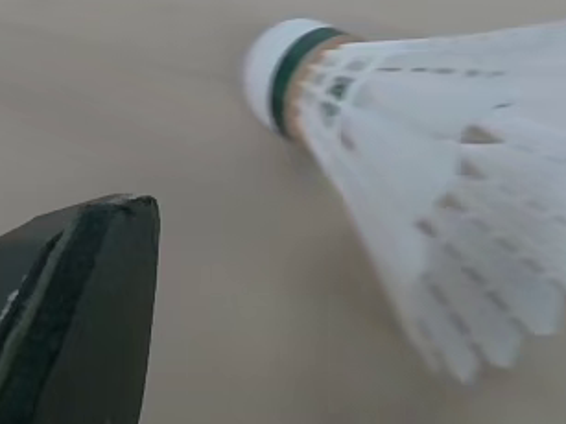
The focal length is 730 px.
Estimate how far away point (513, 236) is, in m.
0.131
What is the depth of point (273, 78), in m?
0.157
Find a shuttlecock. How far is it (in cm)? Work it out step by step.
Pixel: (476, 166)
Endpoints: (455, 35), (459, 380)
Span in the image = sqrt((459 - 455)^2 + (380 - 35)^2) = 345 px
True span ≈ 6.9 cm
Depth = focal length * true span / span in the image = 730 * 6.9 / 345 = 14.6 cm
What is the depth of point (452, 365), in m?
0.125
